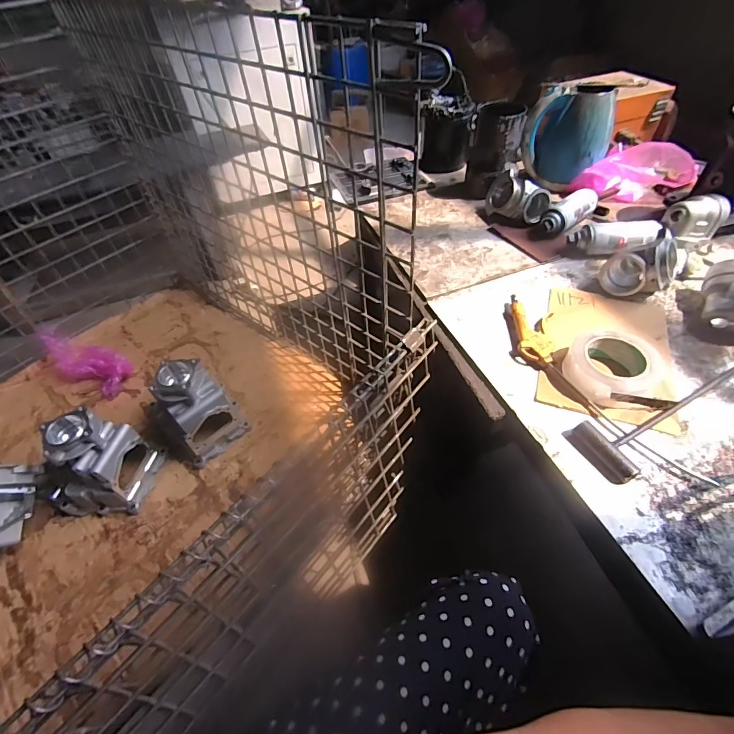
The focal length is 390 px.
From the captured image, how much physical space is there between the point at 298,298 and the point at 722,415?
30.78 inches

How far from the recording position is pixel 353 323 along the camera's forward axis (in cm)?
80.8

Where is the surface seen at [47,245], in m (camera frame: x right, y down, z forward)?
(-0.837, -0.318, 0.996)

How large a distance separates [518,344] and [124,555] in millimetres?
867

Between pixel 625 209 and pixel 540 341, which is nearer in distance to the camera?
pixel 540 341

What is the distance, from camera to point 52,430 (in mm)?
746

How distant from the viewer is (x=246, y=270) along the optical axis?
989 millimetres

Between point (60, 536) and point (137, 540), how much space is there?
0.174 meters

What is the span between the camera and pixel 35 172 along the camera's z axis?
0.933 m

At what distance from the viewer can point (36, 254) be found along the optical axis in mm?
985

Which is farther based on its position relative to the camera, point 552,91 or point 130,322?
point 130,322

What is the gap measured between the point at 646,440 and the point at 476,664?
14.17 inches

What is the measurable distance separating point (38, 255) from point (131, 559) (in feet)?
2.640

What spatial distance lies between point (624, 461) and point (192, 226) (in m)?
1.103

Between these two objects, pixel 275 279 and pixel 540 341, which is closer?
pixel 540 341

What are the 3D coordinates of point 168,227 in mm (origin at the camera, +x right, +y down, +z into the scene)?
(-597, -420, 1150)

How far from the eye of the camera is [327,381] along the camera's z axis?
1.024m

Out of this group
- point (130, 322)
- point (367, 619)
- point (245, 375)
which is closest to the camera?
point (367, 619)

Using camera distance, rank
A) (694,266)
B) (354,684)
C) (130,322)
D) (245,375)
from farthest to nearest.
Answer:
1. (130,322)
2. (245,375)
3. (694,266)
4. (354,684)

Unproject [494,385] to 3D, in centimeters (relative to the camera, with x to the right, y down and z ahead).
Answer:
(19.9, 2.9, 61.3)

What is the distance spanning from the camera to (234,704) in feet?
2.162

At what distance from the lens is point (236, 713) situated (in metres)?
0.656

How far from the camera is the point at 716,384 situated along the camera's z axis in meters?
0.584
